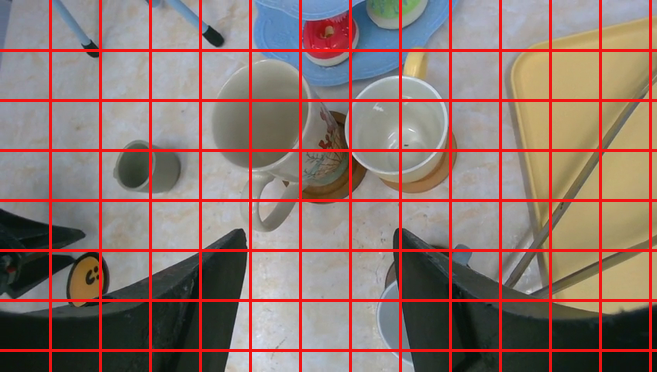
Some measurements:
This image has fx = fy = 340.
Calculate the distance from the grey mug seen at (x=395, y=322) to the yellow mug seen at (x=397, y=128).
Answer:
8.0 inches
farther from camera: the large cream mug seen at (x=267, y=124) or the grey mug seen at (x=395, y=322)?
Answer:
the large cream mug
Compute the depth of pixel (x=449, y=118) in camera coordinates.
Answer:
14.1 inches
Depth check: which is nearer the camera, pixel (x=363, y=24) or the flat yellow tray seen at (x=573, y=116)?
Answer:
the flat yellow tray seen at (x=573, y=116)
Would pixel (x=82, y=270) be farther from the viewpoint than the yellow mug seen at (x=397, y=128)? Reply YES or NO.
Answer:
YES
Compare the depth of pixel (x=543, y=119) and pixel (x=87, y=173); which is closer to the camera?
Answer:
pixel (x=543, y=119)
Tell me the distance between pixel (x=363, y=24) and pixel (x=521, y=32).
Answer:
6.8 inches
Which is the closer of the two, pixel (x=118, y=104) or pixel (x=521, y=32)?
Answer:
pixel (x=521, y=32)
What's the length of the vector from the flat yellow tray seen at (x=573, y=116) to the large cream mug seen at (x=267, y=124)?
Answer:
11.7 inches
